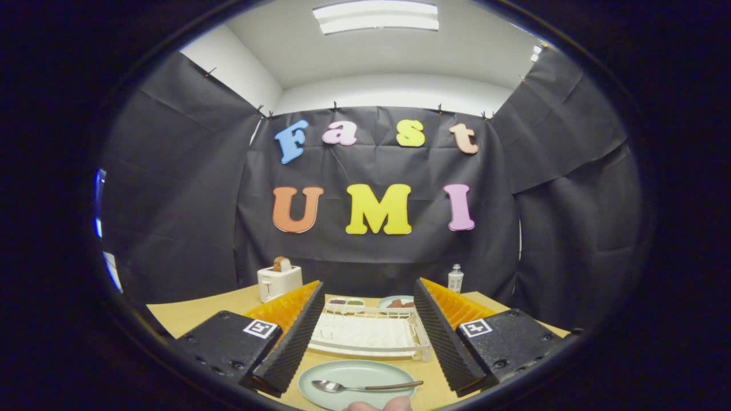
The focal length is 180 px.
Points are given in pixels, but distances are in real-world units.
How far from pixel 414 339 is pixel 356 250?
635mm

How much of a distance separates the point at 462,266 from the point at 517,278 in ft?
1.42

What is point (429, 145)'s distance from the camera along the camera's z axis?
110.8 cm

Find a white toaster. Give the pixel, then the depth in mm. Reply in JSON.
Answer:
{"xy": [278, 282], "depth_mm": 548}

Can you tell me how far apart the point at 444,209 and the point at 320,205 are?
700 mm

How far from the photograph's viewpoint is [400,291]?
878 millimetres

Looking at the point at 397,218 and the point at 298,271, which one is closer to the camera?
the point at 298,271

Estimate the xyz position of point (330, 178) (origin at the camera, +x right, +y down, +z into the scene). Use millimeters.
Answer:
(-235, -218, 1058)

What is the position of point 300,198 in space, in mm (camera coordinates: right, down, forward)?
(-413, -78, 1022)

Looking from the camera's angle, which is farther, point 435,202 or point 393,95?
point 393,95

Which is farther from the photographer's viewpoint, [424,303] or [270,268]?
[270,268]

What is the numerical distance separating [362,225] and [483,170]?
866 millimetres

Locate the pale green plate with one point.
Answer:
(365, 374)

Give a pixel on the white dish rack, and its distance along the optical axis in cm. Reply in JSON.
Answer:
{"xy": [368, 334], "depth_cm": 40.1}

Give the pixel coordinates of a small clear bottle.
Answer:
(455,278)

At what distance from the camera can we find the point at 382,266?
92.0cm

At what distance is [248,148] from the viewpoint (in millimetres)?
1027

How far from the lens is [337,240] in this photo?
96.7cm

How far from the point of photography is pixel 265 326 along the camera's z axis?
6.1cm

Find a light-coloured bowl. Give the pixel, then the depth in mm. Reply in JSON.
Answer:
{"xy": [397, 301], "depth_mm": 695}

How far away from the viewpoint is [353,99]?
4.581 feet

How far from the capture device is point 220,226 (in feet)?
2.61

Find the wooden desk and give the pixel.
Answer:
(189, 317)
